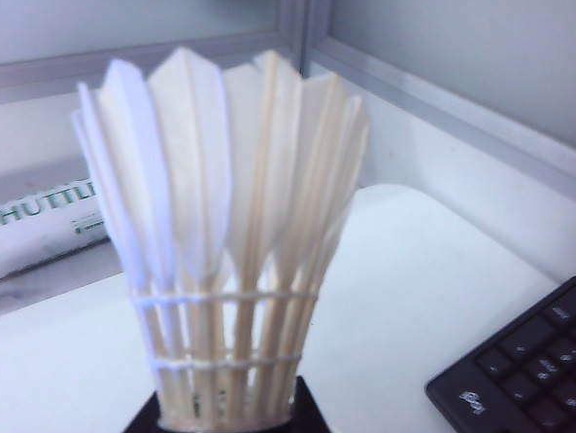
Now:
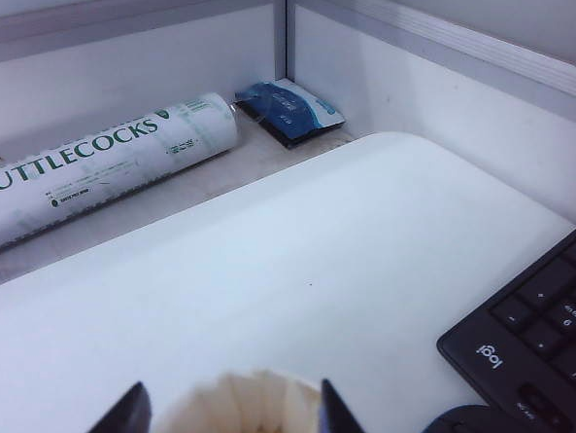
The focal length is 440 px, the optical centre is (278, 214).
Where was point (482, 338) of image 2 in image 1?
[466, 385]
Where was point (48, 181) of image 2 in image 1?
[73, 210]
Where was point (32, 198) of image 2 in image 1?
[58, 225]
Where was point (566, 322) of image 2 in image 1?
[541, 375]
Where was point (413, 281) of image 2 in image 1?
[406, 328]
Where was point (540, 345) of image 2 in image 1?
[518, 395]
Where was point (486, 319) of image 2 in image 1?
[470, 368]
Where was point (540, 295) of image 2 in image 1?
[519, 348]
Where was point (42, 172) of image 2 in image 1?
[69, 202]
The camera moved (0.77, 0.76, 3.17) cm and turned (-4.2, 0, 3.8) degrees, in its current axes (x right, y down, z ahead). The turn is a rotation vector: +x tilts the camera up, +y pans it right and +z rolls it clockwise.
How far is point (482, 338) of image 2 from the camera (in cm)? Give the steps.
In image 1: (466, 385)
Lens distortion: small
Corrected for the turn = (466, 385) rotated by (4.2, 0, -3.8) degrees = (471, 336)
Parallax in x = 471 − 482 = -11 px
Pixels from centre = 471 − 278 = 193 px
Depth = (focal length × move right − pixels from centre × move ahead) ÷ parallax = (440 × 0.77 − 193 × 3.17) ÷ (-11) = (338.8 − 611.81) ÷ (-11) = -273.01 ÷ (-11) = 24.8 cm
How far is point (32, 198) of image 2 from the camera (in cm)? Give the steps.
In image 1: (58, 225)
Lens distortion: small
Corrected for the turn = (58, 225) rotated by (4.2, 0, -3.8) degrees = (58, 207)
Parallax in x = 58 − 32 = 26 px
Pixels from centre = 58 − 278 = -220 px
Depth = (focal length × move right − pixels from centre × move ahead) ÷ parallax = (440 × 0.77 − (-220) × 3.17) ÷ 26 = (338.8 − (-697.4)) ÷ 26 = 1036.2 ÷ 26 = 39.9 cm
